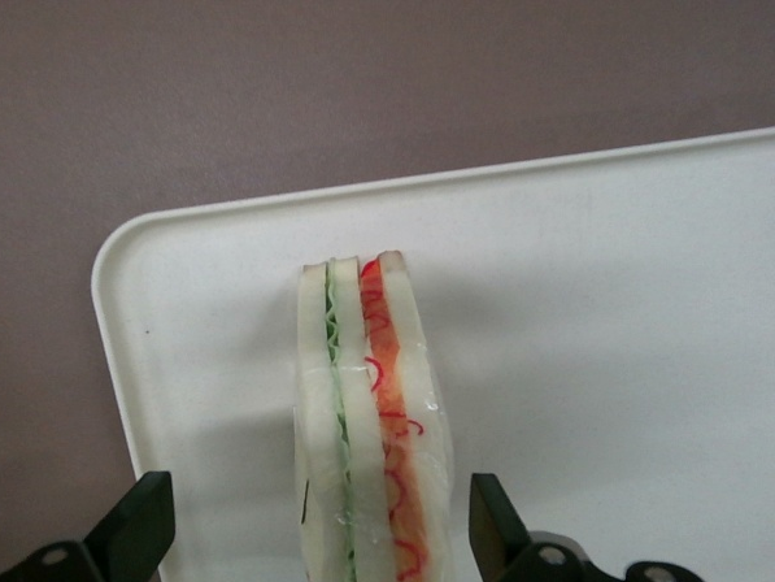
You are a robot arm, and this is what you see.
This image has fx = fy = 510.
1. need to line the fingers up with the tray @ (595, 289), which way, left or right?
Right.
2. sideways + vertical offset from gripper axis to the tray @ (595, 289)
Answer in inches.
Right by 5.1 inches, up by 2.0 inches.
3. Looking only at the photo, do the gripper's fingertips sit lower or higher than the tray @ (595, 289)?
Lower.
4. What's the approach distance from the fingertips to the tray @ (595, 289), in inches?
3.8 inches.
